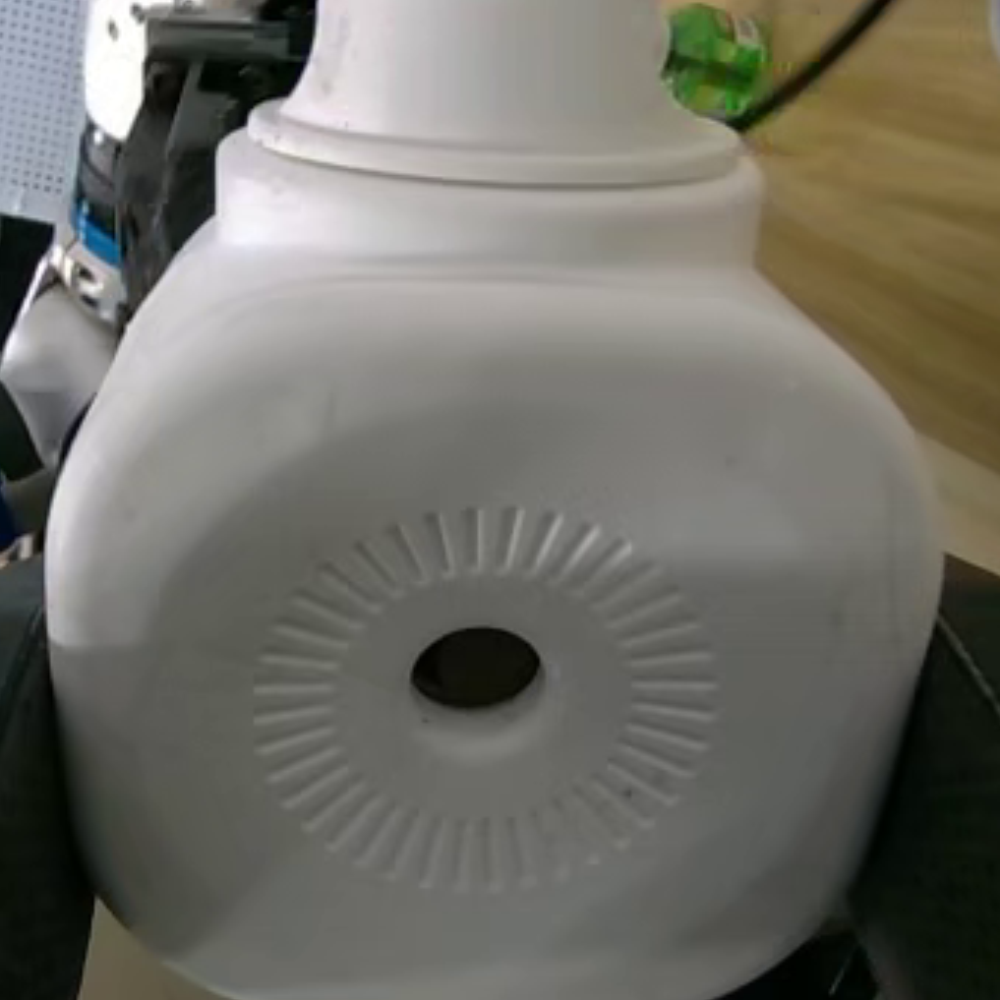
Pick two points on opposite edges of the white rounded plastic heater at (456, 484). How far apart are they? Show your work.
Real size ≈ 5.4 cm
Edge pixels: (68, 464), (932, 509)
Apparent size = √((932 - 68)² + (509 - 464)²) = 865 px
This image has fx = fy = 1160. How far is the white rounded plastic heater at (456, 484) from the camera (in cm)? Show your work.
Depth = focal length × real size / apparent size = 1160 × 5.4 / 865 = 7.2 cm
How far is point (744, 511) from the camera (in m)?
0.07
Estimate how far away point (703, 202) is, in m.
0.07
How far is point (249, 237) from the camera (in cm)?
7.6
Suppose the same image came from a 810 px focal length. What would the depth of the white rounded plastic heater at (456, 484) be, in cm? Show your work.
Depth = focal length × real size / apparent size = 810 × 5.4 / 865 = 5.1 cm
